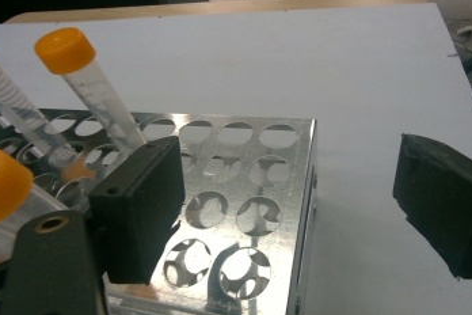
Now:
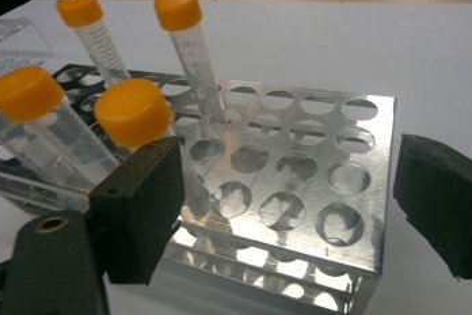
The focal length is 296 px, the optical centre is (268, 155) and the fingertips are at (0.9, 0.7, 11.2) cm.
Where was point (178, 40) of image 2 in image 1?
[73, 82]
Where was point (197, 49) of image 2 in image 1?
[101, 87]
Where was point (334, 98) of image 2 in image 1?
[252, 124]
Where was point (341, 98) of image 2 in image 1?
[259, 123]
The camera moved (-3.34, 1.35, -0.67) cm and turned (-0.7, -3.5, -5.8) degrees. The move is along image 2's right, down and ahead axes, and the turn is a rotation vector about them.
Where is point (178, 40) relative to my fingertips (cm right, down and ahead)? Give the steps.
Same point in image 1: (73, 82)
Lens distortion: small
Corrected for the turn = (73, 82) rotated by (0.7, 3.5, 5.8) degrees = (105, 63)
Disparity in x = 105 - 178 = -73 px
Pixels from centre = 105 - 268 = -163 px
Depth = (focal length * move right - pixels from centre * move ahead) / disparity = (296 * (-3.34) - (-163) * (-0.67)) / (-73) = (-988.64 - 109.21) / (-73) = -1097.85 / (-73) = 15.0 cm
Right of the camera = (x - centre x) * depth / focal length = (178 - 268) * 15.0 / 296 = -4.6 cm
Down from the camera = (y - centre y) * depth / focal length = (40 - 155) * 15.0 / 296 = -5.8 cm
From the fingertips = (right, down, depth) - fingertips = (-4.6, -5.8, 15.0) - (0.9, 0.7, 11.2) = (-5.5, -6.5, 3.8) cm
Would closing now pinch that exact spot? no
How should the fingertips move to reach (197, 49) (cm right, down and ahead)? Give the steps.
Same point in image 1: (101, 87)
Lens distortion: small
Corrected for the turn = (101, 87) rotated by (0.7, 3.5, 5.8) degrees = (131, 70)
Disparity in x = 131 - 197 = -66 px
Pixels from centre = 131 - 268 = -137 px
Depth = (focal length * move right - pixels from centre * move ahead) / disparity = (296 * (-3.34) - (-137) * (-0.67)) / (-66) = (-988.64 - 91.79) / (-66) = -1080.43 / (-66) = 16.4 cm
Right of the camera = (x - centre x) * depth / focal length = (197 - 268) * 16.4 / 296 = -3.9 cm
Down from the camera = (y - centre y) * depth / focal length = (49 - 155) * 16.4 / 296 = -5.9 cm
From the fingertips = (right, down, depth) - fingertips = (-3.9, -5.9, 16.4) - (0.9, 0.7, 11.2) = (-4.8, -6.6, 5.2) cm
Would closing now pinch that exact spot? no
